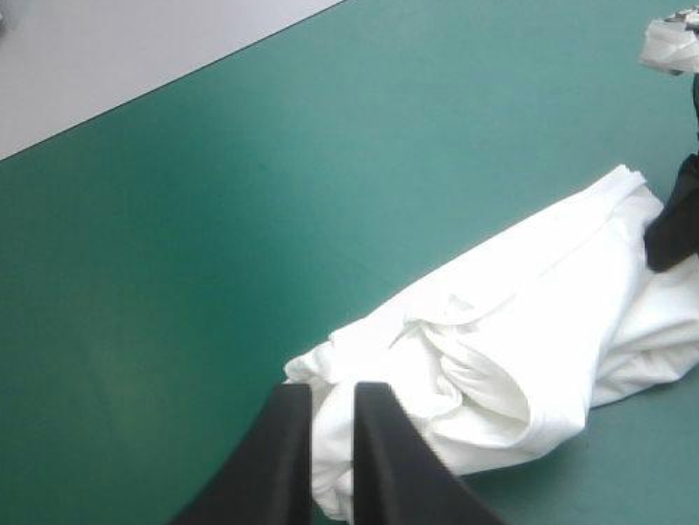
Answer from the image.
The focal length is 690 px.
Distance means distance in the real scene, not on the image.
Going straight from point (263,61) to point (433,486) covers 23 inches.
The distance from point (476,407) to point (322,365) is 4 inches.
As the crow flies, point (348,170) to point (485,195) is 4 inches.
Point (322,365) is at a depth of 17 inches.
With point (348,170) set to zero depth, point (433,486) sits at -18 inches.
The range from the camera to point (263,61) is 25 inches.
